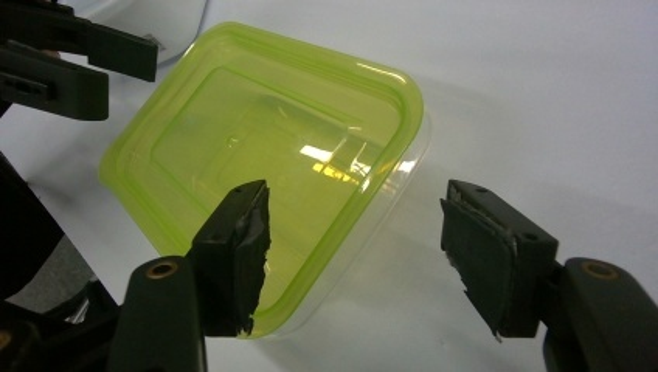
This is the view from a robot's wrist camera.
- Estimate, in the real 3D scene, the distance from the spot at (337, 346) to the spot at (365, 340).
- 13 millimetres
- Estimate, in the real 3D scene, the distance from the spot at (272, 27) to the spot at (61, 101).
- 149 millimetres
- Estimate, in the real 3D scene, the distance from the spot at (564, 16) to the spot at (543, 138).
- 67 millimetres
- Does the spot at (272, 27) or the spot at (543, 138) sit farther from the camera?
- the spot at (272, 27)
- Does the spot at (86, 205) appear closer to the camera than the spot at (564, 16) in this picture?
- no
